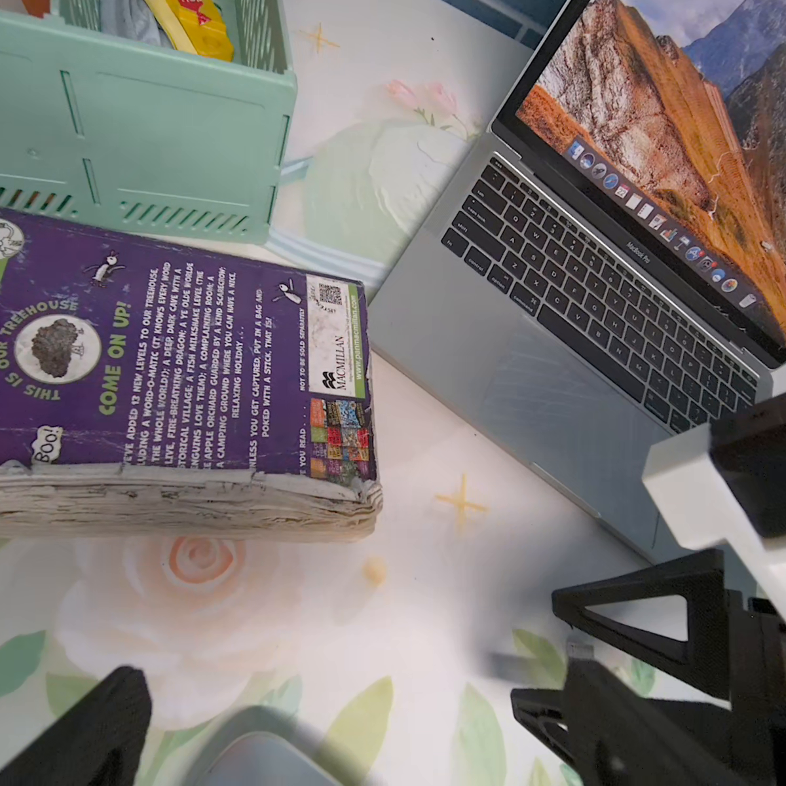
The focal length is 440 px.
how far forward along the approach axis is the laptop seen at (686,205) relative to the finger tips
About 0.293 m

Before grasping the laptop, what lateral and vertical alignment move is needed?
Right by 0.244 m and up by 0.074 m

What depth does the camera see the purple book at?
About 0.177 m

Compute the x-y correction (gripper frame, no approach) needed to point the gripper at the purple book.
Left by 0.107 m and up by 0.022 m

